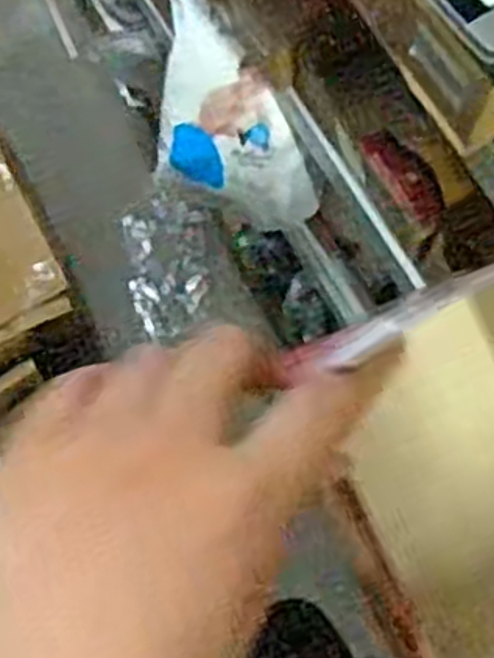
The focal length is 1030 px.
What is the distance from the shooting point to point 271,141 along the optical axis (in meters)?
1.035

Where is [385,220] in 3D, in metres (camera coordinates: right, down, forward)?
(0.125, -0.098, 0.921)

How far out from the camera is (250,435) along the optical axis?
1.008 feet

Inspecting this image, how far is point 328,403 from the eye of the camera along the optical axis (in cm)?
31.3

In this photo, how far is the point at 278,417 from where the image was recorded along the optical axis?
0.310 metres

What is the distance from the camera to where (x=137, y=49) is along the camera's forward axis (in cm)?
149.7

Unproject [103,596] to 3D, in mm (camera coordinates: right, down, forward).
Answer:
(-38, 71, 284)

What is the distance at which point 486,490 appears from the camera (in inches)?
17.98

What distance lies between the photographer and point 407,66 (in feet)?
1.988

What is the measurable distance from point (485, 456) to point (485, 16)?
233 mm

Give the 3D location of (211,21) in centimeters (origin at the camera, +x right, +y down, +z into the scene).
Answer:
(-3.8, -32.6, 106.4)

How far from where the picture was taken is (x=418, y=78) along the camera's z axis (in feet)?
1.977

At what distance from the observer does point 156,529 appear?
0.961 feet

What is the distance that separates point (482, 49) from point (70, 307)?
1091 millimetres
